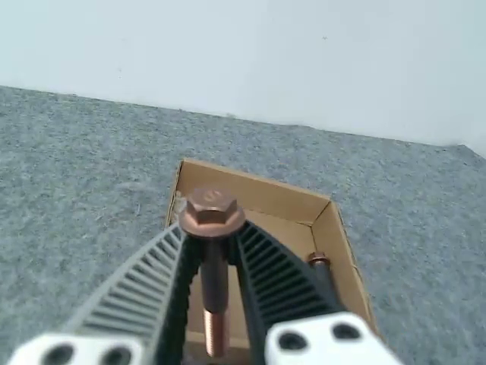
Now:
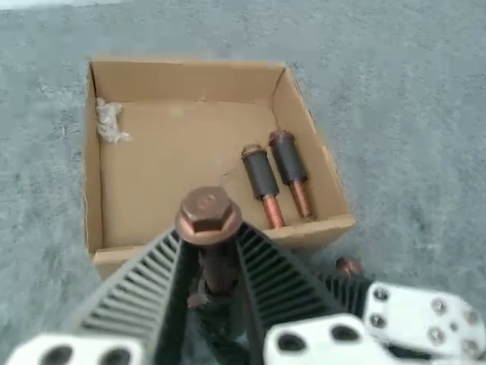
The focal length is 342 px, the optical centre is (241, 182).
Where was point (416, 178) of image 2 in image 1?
[434, 331]
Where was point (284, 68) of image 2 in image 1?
[330, 201]
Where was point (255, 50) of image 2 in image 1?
[302, 180]
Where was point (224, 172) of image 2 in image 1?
hidden
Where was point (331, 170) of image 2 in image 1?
[365, 305]
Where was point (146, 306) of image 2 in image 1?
on the gripper
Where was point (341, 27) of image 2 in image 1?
[374, 179]
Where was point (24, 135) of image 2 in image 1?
[106, 204]
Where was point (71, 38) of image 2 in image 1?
[157, 134]
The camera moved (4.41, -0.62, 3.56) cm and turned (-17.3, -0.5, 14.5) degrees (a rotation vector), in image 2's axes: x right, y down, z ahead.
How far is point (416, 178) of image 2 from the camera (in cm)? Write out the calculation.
In image 1: (434, 331)
Lens distortion: small
With the camera's turn undone = (434, 331) rotated by (17.3, 0.5, -14.5) degrees = (443, 172)
Parallax in x = 443 - 416 = 27 px
Pixels from centre = 443 - 241 = 202 px
Depth = (focal length * move right - pixels from centre * move ahead) / parallax = (342 * 4.41 - 202 * 3.56) / 27 = (1508.22 - 719.12) / 27 = 789.1 / 27 = 29.2 cm
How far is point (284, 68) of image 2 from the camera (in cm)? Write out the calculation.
In image 1: (330, 201)
Lens distortion: small
With the camera's turn undone = (330, 201) rotated by (17.3, 0.5, -14.5) degrees = (325, 72)
Parallax in x = 325 - 284 = 41 px
Pixels from centre = 325 - 241 = 84 px
Depth = (focal length * move right - pixels from centre * move ahead) / parallax = (342 * 4.41 - 84 * 3.56) / 41 = (1508.22 - 299.04) / 41 = 1209.18 / 41 = 29.5 cm
